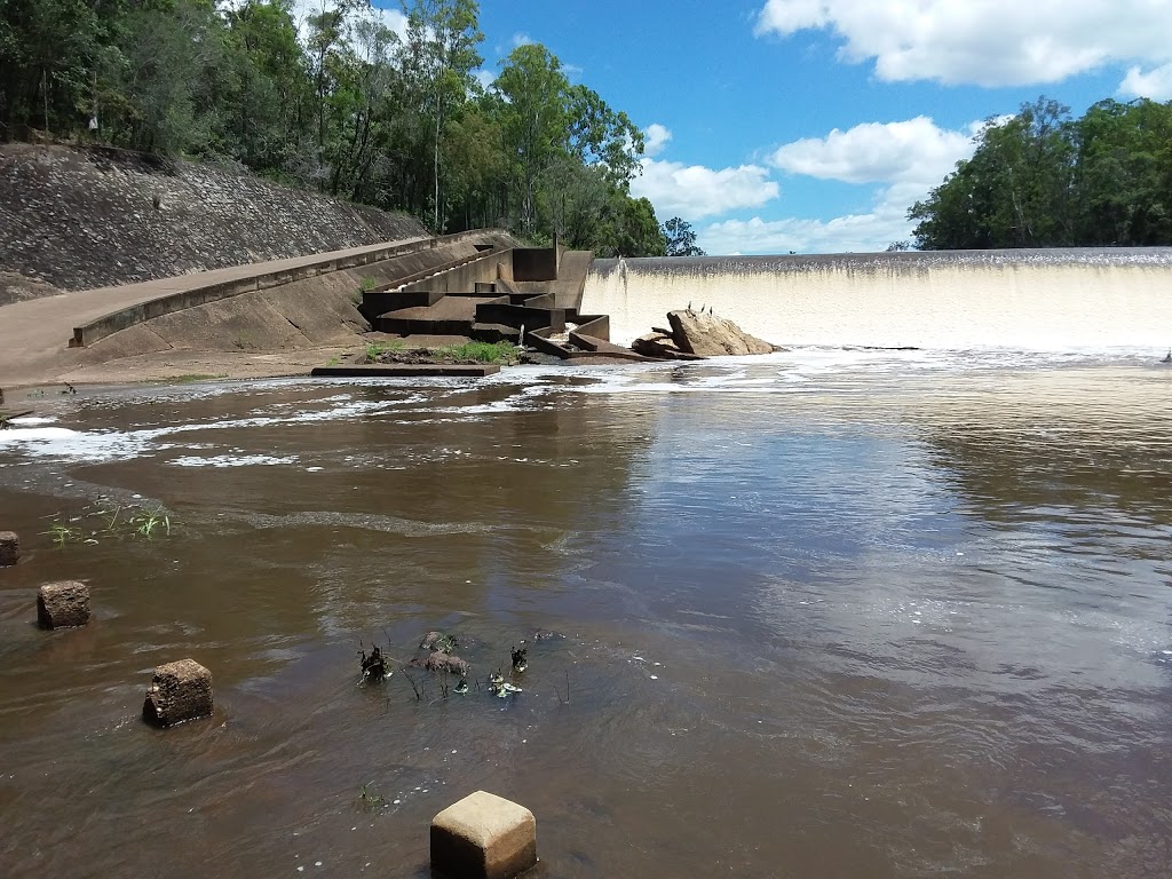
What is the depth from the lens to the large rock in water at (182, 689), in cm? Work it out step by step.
Edges: (145, 694), (213, 694)
Physical size parallel to the image plane ≈ 22.8 cm
Apparent size = 213 - 145 = 68 px
Focal length ≈ 880 px
Depth = focal length · physical size / apparent size = 880 · 22.8 / 68 = 295.1 cm
